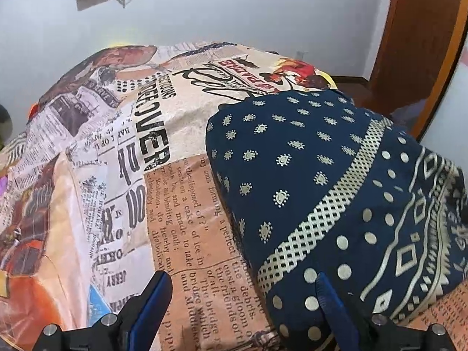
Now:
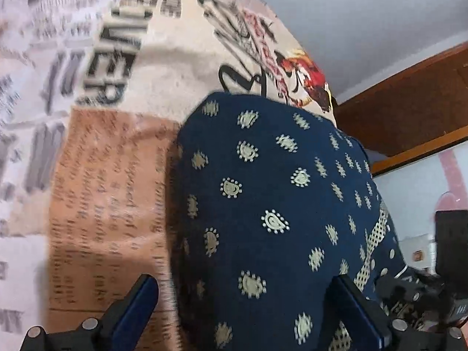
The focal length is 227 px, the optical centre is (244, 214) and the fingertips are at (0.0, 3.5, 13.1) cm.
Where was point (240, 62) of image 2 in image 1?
[229, 97]
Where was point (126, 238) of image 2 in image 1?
[200, 225]
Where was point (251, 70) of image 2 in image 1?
[240, 97]
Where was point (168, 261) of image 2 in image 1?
[229, 227]
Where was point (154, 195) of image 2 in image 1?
[210, 195]
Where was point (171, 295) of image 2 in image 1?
[236, 246]
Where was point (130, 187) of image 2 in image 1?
[194, 196]
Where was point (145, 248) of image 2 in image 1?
[214, 226]
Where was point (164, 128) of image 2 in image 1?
[203, 159]
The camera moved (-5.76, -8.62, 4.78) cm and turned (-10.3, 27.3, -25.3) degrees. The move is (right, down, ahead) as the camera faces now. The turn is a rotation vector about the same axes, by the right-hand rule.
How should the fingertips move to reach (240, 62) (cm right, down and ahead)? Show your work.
Same point in image 1: (229, 97)
Lens distortion: too large to triangulate
Depth by eye: about 20.2 cm
Right of the camera: about -0.4 cm
Down from the camera: about -16.2 cm
Offset = (right, down, depth) - fingertips = (-0.4, -16.2, 20.2) - (0.0, 3.5, 13.1) = (-0.4, -19.7, 7.1) cm
Between the fingers? no
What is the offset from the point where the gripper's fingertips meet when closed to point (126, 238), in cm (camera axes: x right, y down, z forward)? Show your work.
Same point in image 1: (200, 225)
Lens distortion: significant, but it mostly cancels in the depth
Corrected for the turn = (200, 225) rotated by (10.3, -27.3, 25.3) degrees = (77, 128)
Shift in y = 128 - 238 = -110 px
Pixels from centre = 128 - 214 = -86 px
Depth = (focal length * move down - pixels from centre * move ahead) / shift = (227 * (-8.62) - (-86) * 4.78) / (-110) = (-1956.74 - (-411.08)) / (-110) = -1545.66 / (-110) = 14.1 cm
Right of the camera: about -8.1 cm
Down from the camera: about 1.7 cm
Offset = (right, down, depth) - fingertips = (-8.1, 1.7, 14.1) - (0.0, 3.5, 13.1) = (-8.1, -1.8, 1.0) cm
Between the fingers? no
